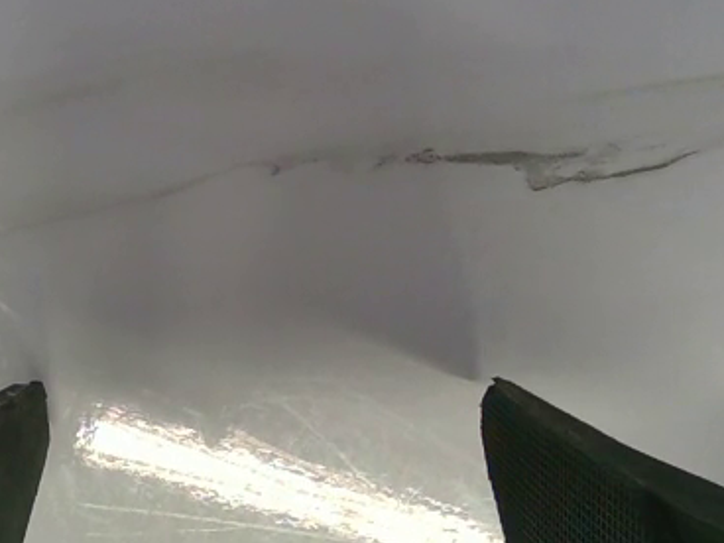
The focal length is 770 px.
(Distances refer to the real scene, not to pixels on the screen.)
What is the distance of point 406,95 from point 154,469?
89mm

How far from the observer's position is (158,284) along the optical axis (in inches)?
5.60

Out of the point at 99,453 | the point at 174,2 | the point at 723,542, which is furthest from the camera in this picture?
the point at 99,453

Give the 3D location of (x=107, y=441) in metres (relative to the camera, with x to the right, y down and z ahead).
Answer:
(-0.051, 0.034, 0.150)

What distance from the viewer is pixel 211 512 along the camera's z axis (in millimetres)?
159

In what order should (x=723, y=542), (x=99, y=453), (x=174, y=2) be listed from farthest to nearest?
(x=99, y=453) > (x=174, y=2) > (x=723, y=542)

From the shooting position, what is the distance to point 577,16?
143mm

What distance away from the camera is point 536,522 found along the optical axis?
0.122 metres

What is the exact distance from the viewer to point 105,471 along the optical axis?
151mm

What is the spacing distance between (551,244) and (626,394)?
1.52 inches

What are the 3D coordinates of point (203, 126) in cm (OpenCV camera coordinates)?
(-2.8, -2.6, 13.5)

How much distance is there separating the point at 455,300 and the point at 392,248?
1.7 centimetres

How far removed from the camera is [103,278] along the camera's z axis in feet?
0.459

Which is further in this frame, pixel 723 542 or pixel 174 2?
pixel 174 2

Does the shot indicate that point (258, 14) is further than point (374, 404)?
No

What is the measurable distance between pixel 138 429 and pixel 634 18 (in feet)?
0.395

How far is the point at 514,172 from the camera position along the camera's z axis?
0.149m

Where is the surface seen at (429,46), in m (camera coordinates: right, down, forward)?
(0.012, -0.039, 0.139)

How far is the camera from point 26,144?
0.428 feet

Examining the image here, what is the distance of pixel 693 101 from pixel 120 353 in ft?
0.386

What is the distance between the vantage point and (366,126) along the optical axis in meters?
0.141

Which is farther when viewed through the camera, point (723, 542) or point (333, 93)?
point (333, 93)

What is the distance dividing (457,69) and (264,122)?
36 millimetres
